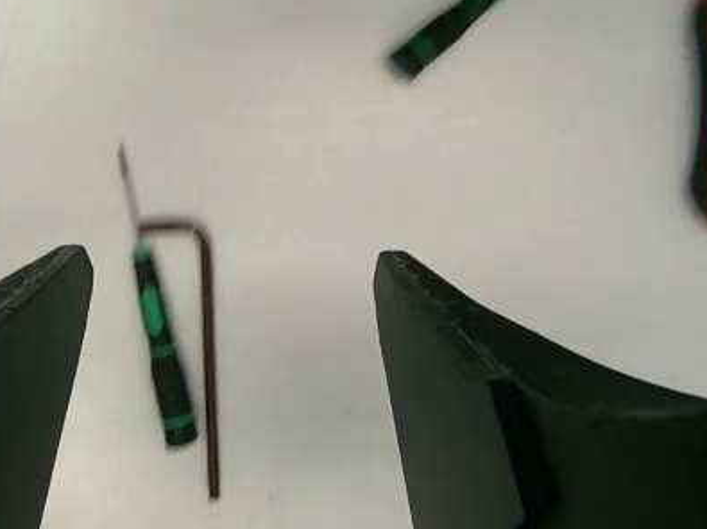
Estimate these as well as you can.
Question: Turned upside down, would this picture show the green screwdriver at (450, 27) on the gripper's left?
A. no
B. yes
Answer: B.

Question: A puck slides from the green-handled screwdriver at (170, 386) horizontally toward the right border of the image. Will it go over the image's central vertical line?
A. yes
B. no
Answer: A.

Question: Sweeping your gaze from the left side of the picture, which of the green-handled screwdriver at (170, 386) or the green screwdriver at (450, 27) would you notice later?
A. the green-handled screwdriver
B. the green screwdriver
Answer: B.

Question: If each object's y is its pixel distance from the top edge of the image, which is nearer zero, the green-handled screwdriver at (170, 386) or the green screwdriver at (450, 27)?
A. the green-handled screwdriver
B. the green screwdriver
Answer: B.

